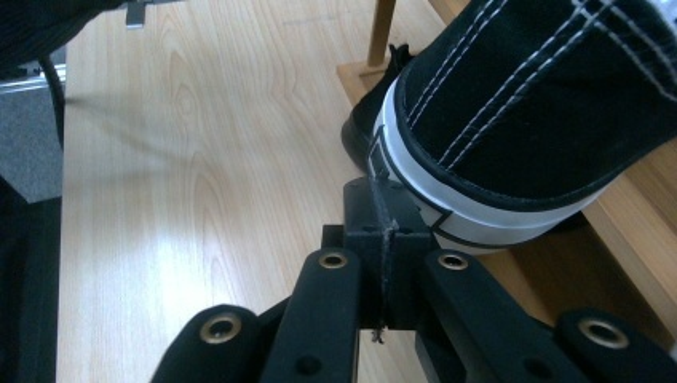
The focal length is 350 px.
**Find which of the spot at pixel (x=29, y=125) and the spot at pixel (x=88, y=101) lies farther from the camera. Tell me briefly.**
Farther: the spot at pixel (x=29, y=125)

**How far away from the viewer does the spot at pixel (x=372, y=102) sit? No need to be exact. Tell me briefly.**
Around 295 mm.

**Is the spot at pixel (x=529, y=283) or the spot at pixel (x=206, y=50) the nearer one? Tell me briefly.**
The spot at pixel (x=529, y=283), I think.

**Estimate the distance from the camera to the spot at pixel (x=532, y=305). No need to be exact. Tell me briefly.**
Around 299 mm.

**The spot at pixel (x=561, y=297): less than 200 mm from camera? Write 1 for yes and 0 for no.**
0

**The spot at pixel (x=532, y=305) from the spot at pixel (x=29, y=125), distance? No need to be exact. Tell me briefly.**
Approximately 1371 mm.

